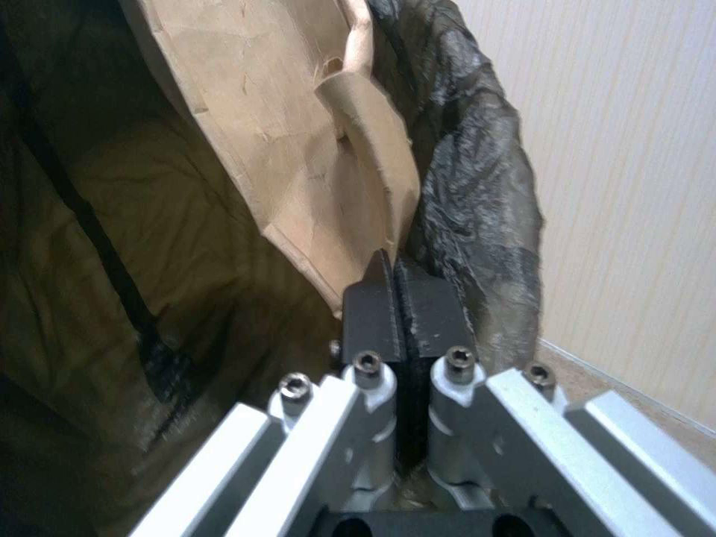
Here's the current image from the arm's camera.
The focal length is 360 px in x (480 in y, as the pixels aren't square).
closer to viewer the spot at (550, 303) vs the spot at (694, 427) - The spot at (694, 427).
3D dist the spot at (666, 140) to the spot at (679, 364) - 14.8 inches.
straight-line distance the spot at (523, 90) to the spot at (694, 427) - 27.3 inches.
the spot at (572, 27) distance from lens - 34.4 inches.
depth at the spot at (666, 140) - 31.0 inches.
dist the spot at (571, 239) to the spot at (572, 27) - 15.2 inches.
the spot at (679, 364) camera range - 32.1 inches.
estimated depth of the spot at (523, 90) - 37.8 inches.
